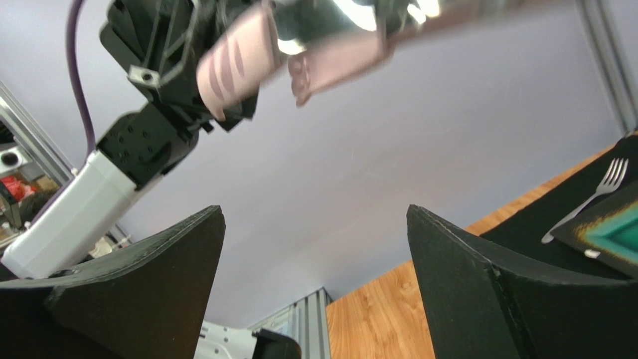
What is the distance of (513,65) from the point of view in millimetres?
625

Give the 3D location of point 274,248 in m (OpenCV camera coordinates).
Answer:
(-0.088, 0.154, 0.706)

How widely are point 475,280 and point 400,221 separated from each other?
63.0 cm

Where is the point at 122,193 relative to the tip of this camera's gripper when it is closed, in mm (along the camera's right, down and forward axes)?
(-181, -3, 153)

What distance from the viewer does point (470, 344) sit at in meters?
0.09

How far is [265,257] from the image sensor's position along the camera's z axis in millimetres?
710

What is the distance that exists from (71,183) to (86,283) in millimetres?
300

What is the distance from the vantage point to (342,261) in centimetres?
71.5

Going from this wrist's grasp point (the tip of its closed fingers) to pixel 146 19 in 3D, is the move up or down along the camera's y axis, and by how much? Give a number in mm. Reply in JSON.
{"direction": "up", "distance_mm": 147}

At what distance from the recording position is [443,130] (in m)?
0.65

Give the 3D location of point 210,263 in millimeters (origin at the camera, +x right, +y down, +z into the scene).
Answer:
(-43, 34, 130)

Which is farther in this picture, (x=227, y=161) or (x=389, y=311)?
(x=227, y=161)

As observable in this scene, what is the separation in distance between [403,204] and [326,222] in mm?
170

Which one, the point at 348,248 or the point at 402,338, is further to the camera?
the point at 348,248

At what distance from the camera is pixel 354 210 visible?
2.250ft

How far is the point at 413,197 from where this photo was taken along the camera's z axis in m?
0.68

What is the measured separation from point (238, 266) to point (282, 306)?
0.14m

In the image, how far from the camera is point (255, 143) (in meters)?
0.65

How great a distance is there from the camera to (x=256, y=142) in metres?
0.65

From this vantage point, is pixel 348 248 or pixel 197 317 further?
pixel 348 248

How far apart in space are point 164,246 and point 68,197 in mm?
278

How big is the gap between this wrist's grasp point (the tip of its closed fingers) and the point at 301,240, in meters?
0.56

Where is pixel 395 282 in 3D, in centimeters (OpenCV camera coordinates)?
(15.4, 19.9, 61.3)

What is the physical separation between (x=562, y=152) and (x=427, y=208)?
304 millimetres

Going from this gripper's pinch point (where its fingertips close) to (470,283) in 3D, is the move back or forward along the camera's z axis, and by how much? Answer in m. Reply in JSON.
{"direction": "back", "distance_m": 0.063}

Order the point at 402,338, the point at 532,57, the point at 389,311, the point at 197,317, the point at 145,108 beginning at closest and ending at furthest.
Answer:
the point at 197,317
the point at 145,108
the point at 402,338
the point at 389,311
the point at 532,57

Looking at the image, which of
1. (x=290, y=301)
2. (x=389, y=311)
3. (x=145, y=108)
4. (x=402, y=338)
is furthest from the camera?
(x=290, y=301)
